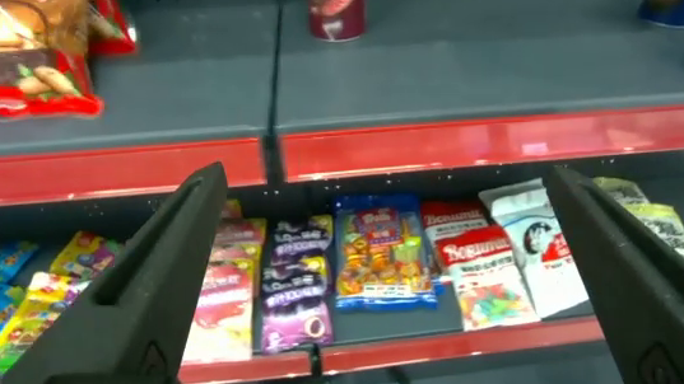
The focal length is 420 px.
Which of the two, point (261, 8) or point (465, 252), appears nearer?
point (261, 8)

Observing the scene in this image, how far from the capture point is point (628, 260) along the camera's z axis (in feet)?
0.295

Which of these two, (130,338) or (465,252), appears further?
(465,252)

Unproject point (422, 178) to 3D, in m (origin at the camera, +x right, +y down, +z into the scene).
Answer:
(0.156, -0.024, 0.795)

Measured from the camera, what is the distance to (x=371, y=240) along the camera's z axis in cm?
72.0

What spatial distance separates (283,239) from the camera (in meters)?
0.761

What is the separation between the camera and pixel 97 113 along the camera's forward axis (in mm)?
382

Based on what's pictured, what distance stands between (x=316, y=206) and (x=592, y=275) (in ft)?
2.330

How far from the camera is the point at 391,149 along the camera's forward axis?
0.349 meters

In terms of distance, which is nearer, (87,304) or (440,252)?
(87,304)

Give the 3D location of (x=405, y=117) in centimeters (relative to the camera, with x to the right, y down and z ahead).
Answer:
(5.4, -6.1, 34.7)

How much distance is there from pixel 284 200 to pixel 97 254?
13.45 inches

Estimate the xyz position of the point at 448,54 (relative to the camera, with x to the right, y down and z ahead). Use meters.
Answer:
(0.114, -0.144, 0.437)

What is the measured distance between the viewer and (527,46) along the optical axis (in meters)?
0.442

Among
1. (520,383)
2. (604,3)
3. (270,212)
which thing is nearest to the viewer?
(604,3)

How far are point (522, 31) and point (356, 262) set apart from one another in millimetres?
416

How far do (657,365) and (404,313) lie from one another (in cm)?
59.5

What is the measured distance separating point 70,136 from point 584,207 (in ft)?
1.256

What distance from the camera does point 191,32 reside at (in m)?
0.504

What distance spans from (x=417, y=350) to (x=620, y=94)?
450mm

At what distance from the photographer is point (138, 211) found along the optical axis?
81.5 centimetres

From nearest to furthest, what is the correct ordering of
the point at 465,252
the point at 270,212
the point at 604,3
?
the point at 604,3 → the point at 465,252 → the point at 270,212

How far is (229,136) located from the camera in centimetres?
34.5
